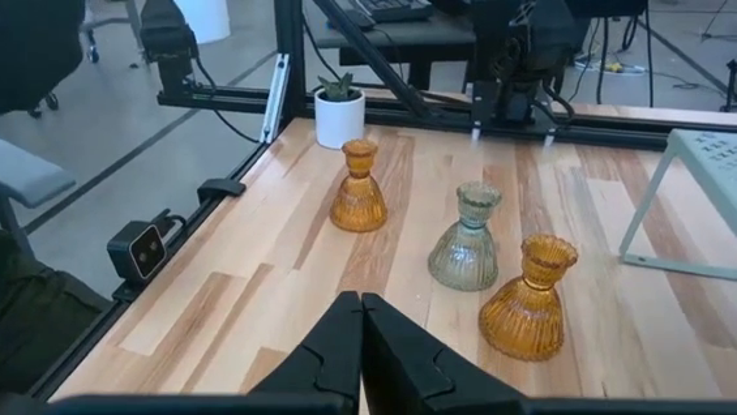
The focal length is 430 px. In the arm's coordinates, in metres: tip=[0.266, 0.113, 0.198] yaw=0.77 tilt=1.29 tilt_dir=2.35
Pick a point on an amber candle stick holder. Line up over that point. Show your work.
Amber candle stick holder: at (521, 315)
Where the gripper would land: below the image
Error right in the image ≈ 0.143 m
Error up in the image ≈ 0.156 m
Image right, in the arm's axes = (cos(yaw), sin(yaw)) = (cos(0.77), sin(0.77)) = (0.718, 0.696)
Image up, in the arm's axes = (-sin(yaw), cos(yaw)) = (-0.696, 0.718)
Move = error right · image right + error up · image up = 0.143 · (0.718, 0.696) + 0.156 · (-0.696, 0.718) = (-0.006, 0.212) m
New position = tip + move = (0.266, 0.113) + (-0.006, 0.212) = (0.260, 0.325) m
Length of the move = √((-0.006)² + 0.212²) = 0.212 m
Lined up already (within 0.02 m)? 0.212 ≥ 0.02, so no
